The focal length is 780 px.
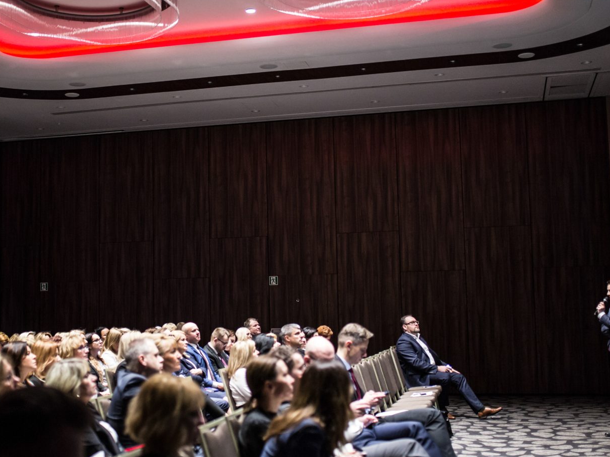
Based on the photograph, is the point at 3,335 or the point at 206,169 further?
the point at 206,169

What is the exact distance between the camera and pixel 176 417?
99.3 inches

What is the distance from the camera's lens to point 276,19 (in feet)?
31.8

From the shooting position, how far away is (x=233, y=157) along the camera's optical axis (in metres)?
13.8

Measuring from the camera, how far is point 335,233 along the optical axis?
43.6ft

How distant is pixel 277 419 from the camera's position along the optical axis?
3.26 meters

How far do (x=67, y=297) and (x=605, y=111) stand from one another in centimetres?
976

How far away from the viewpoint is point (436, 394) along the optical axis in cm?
764

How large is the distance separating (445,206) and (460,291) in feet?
4.64

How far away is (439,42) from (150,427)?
8.32 meters

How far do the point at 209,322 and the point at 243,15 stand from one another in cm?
590

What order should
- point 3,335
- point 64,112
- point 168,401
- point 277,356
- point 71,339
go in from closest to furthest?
point 168,401 → point 277,356 → point 71,339 → point 3,335 → point 64,112

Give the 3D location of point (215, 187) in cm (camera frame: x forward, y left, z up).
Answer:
(1379, 160, 73)

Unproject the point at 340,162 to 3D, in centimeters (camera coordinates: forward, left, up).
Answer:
(1343, -61, 113)

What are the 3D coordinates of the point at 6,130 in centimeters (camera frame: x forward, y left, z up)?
(1365, 535, 177)

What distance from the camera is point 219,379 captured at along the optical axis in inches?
343

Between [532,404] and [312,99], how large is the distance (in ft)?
18.4

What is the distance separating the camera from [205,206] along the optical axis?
13.8m

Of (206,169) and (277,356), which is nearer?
(277,356)

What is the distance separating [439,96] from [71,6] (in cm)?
591

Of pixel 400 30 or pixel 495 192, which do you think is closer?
pixel 400 30

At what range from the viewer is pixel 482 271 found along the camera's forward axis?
1279 centimetres

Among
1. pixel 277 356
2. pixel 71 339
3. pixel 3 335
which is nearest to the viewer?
pixel 277 356
